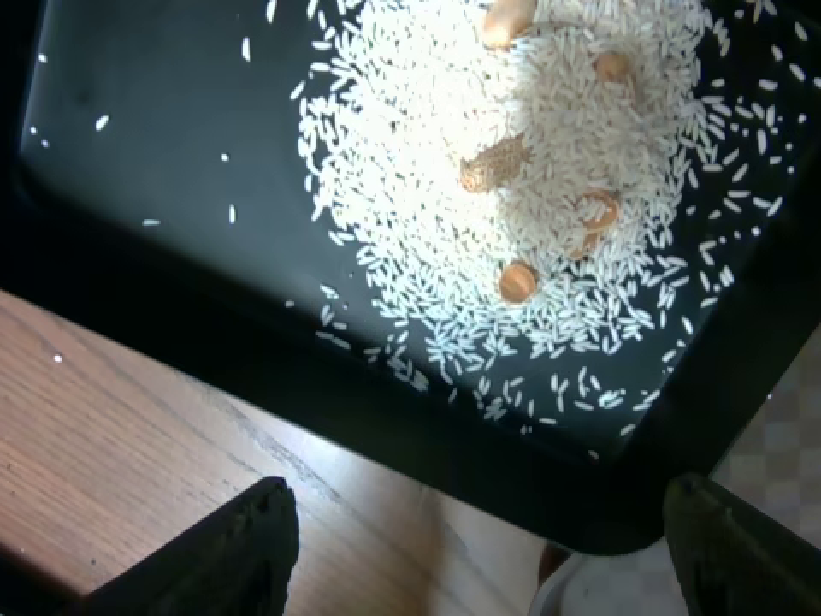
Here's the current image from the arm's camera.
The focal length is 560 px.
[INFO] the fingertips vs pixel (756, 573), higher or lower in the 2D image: higher
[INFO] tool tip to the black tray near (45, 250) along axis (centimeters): 11.0
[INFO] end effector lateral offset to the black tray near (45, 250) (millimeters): left: 150
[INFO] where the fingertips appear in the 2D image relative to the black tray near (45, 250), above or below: below
